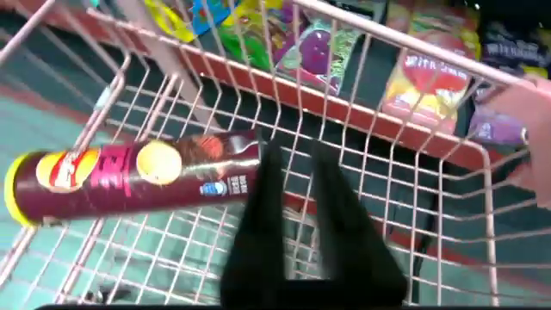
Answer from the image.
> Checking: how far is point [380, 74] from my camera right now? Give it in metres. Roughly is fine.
Approximately 0.43 metres.
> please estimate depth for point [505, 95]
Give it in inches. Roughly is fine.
The camera is 7 inches from point [505, 95].
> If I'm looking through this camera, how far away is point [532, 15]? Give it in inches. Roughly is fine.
Approximately 19 inches.
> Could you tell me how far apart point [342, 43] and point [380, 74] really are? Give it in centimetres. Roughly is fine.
That's roughly 8 centimetres.
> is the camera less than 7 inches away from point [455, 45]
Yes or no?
no
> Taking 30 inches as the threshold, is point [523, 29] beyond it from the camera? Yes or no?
no
